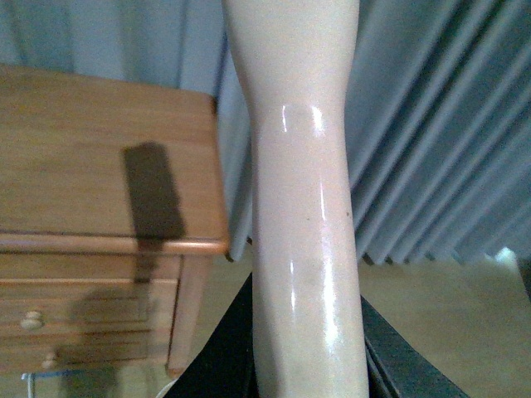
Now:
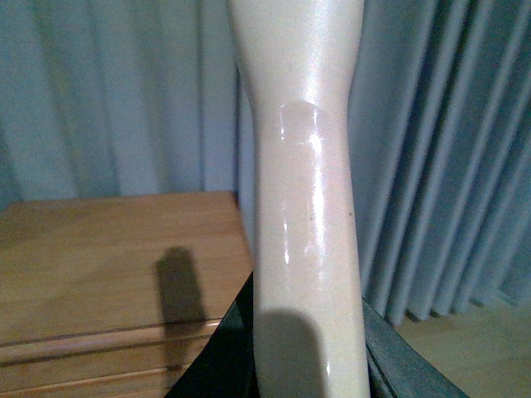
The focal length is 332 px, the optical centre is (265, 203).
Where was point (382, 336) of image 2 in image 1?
on the gripper
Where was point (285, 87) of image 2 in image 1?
moved
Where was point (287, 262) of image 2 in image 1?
moved
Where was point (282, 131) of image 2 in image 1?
moved
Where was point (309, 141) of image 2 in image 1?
moved
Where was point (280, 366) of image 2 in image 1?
moved
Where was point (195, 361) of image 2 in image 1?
on the gripper
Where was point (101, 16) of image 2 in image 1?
out of view
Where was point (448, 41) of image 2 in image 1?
out of view
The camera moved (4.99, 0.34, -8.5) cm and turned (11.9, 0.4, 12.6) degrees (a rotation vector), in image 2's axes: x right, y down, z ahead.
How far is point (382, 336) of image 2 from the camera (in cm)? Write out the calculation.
Same point in image 1: it moves with the camera, so can't triangulate
Depth by eye: about 7.1 cm
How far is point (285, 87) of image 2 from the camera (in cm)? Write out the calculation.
Same point in image 1: it moved, so can't triangulate
Depth by eye: about 7.8 cm
